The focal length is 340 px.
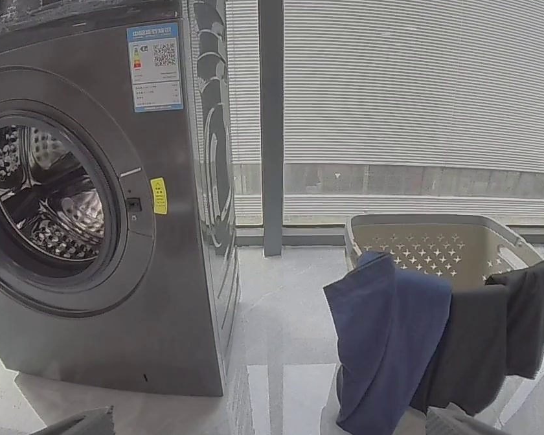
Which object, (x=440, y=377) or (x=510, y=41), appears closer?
(x=440, y=377)

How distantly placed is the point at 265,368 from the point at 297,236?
0.615 m

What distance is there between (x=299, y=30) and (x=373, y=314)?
1.000 m

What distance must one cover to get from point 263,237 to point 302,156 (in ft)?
1.127

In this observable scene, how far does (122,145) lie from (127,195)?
0.249ft

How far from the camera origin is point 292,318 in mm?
937

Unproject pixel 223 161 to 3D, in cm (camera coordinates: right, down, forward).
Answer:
(-9.8, -11.6, 68.4)

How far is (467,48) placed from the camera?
109.5cm

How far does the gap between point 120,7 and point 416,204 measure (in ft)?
4.223

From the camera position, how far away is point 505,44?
1.079m

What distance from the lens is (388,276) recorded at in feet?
1.587

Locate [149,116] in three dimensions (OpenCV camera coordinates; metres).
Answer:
(-0.161, -0.135, 0.423)

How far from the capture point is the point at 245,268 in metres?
1.175

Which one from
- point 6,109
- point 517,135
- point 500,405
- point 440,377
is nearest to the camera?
point 6,109

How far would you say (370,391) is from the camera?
52.1 centimetres

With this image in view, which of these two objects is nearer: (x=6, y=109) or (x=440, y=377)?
(x=6, y=109)

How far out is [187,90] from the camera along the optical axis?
16.40 inches

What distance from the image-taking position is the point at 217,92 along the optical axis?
0.624 m

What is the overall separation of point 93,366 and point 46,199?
0.465m

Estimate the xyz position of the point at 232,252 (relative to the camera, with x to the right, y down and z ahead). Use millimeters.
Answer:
(-99, 87, 843)

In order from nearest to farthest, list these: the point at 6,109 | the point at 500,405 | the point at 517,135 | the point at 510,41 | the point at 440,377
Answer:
the point at 6,109, the point at 440,377, the point at 500,405, the point at 510,41, the point at 517,135

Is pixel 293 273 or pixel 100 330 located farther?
pixel 293 273

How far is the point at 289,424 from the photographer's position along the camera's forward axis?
622 mm
